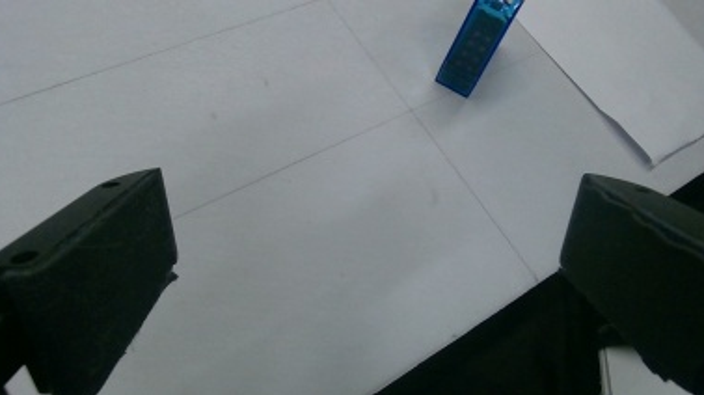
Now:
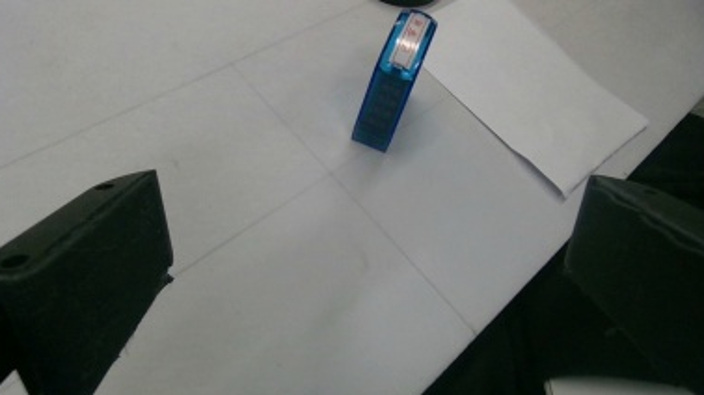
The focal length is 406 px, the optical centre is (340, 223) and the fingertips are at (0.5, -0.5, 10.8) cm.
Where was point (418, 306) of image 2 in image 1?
[482, 245]
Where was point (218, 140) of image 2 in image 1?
[307, 66]
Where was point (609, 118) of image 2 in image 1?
out of view
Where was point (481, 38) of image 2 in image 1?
out of view
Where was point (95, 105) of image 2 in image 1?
[199, 20]
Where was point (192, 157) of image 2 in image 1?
[281, 78]
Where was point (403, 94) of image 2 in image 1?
[494, 40]
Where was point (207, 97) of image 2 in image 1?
[300, 26]
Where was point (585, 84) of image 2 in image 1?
[695, 55]
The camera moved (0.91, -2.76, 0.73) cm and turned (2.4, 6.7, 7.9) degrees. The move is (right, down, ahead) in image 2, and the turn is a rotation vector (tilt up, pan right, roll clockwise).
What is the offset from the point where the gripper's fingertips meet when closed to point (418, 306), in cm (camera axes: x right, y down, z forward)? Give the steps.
In image 1: (482, 245)
Lens distortion: small
With the camera's turn undone = (482, 245) rotated by (-2.4, -6.7, -7.9) degrees = (434, 245)
Shift in y = 245 - 306 = -61 px
Pixels from centre = 245 - 223 = 22 px
Depth = (focal length × move down - pixels from centre × move ahead) / shift = (406 × (-2.76) - 22 × 0.73) / (-61) = (-1120.56 - 16.06) / (-61) = -1136.62 / (-61) = 18.6 cm
Right of the camera = (x - centre x) × depth / focal length = (418 - 340) × 18.6 / 406 = 3.6 cm
Down from the camera = (y - centre y) × depth / focal length = (306 - 223) × 18.6 / 406 = 3.8 cm
From the fingertips = (right, down, depth) - fingertips = (3.6, 3.8, 18.6) - (0.5, -0.5, 10.8) = (3.1, 4.3, 7.8) cm
Would closing now pinch that exact spot? no
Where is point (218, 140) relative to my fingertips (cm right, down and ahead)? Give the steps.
In image 1: (307, 66)
Lens distortion: small
With the camera's turn undone = (307, 66) rotated by (-2.4, -6.7, -7.9) degrees = (239, 92)
Shift in y = 92 - 140 = -48 px
Pixels from centre = 92 - 223 = -131 px
Depth = (focal length × move down - pixels from centre × move ahead) / shift = (406 × (-2.76) - (-131) × 0.73) / (-48) = (-1120.56 - (-95.63)) / (-48) = -1024.93 / (-48) = 21.4 cm
Right of the camera = (x - centre x) × depth / focal length = (218 - 340) × 21.4 / 406 = -6.4 cm
Down from the camera = (y - centre y) × depth / focal length = (140 - 223) × 21.4 / 406 = -4.4 cm
From the fingertips = (right, down, depth) - fingertips = (-6.4, -4.4, 21.4) - (0.5, -0.5, 10.8) = (-6.9, -3.9, 10.6) cm
Would closing now pinch that exact spot? no
